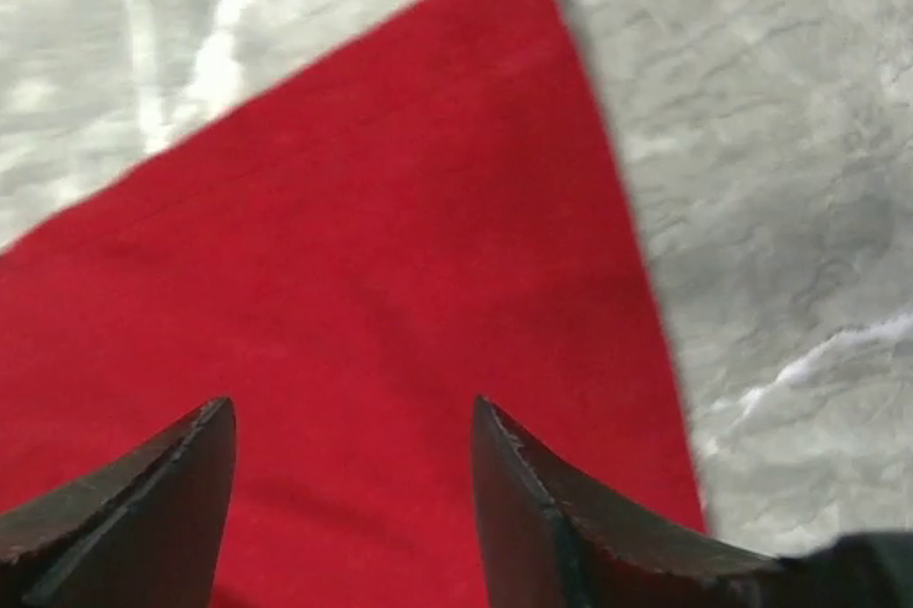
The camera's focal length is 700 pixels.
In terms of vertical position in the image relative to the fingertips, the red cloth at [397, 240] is further up.
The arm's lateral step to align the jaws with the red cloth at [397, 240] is 12 millimetres right.
